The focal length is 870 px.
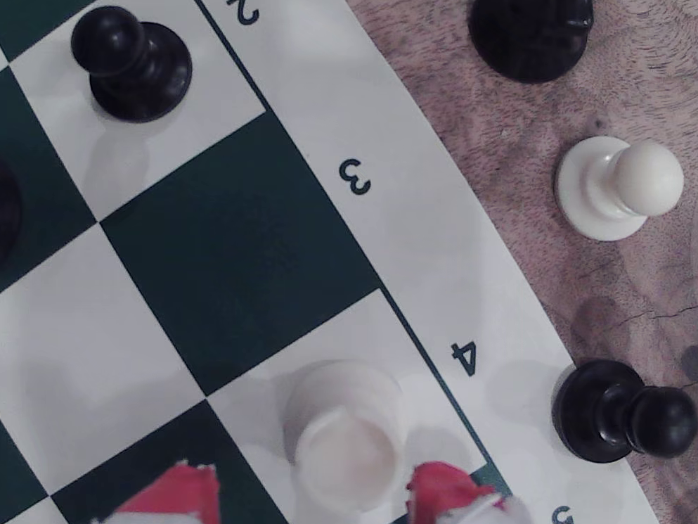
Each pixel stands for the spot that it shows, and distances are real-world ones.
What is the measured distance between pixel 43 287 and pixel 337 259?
5.5 cm

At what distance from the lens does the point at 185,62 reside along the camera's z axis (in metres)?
0.151

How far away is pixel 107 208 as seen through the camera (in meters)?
0.154

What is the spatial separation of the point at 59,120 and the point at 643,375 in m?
0.121

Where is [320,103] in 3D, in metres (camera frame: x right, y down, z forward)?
(-0.005, -0.029, 0.155)

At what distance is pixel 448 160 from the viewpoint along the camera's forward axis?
0.508 feet

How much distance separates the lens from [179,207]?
0.154 meters

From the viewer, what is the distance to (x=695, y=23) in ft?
0.514

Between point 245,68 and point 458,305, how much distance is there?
5.8 cm

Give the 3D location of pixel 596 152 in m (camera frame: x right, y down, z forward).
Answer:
(0.045, -0.020, 0.151)

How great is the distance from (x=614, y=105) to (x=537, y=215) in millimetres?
27

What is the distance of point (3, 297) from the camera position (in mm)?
154

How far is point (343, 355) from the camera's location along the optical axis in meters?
0.155

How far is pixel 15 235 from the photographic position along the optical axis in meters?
0.152

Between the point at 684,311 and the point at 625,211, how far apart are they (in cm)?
2.8

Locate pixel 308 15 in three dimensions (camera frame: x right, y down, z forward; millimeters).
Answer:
(-7, -46, 155)

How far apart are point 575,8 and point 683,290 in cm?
6.4

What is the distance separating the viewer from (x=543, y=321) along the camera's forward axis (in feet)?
0.509
